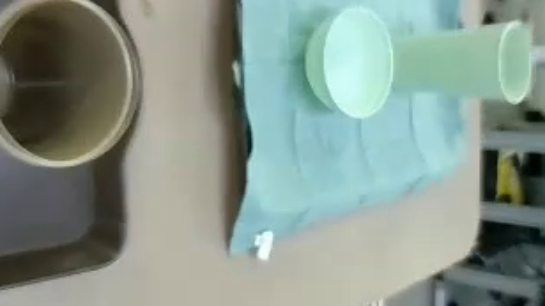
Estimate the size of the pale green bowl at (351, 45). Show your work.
True size ≈ 11.0 cm
Opposite edges: (350, 7), (350, 115)
Size in pixels = 115 - 7 = 108 px
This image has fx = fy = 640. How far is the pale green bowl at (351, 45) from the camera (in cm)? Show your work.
Depth = focal length × true size / size in pixels = 640 × 11.0 / 108 = 65.2 cm
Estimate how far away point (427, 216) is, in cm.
86.9
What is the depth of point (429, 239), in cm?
87.3
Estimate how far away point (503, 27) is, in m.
0.648
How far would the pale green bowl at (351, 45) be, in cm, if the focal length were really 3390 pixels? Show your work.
Depth = focal length × true size / size in pixels = 3390 × 11.0 / 108 = 345.3 cm
